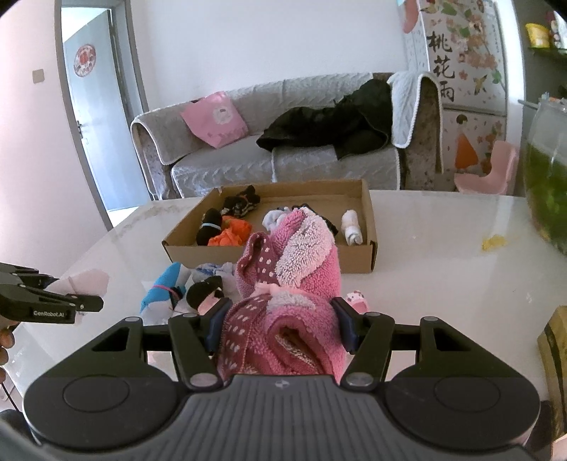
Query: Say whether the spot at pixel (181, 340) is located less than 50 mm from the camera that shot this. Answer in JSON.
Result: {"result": false}
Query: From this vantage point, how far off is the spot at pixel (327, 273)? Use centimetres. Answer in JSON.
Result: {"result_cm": 14.1}
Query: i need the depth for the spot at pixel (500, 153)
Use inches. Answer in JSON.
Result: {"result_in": 35.4}
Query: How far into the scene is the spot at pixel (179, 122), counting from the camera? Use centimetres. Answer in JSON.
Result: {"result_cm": 138.6}
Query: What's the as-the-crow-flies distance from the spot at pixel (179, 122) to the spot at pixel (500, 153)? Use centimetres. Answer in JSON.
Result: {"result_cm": 177.5}
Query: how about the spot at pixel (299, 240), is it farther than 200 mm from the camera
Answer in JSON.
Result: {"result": false}
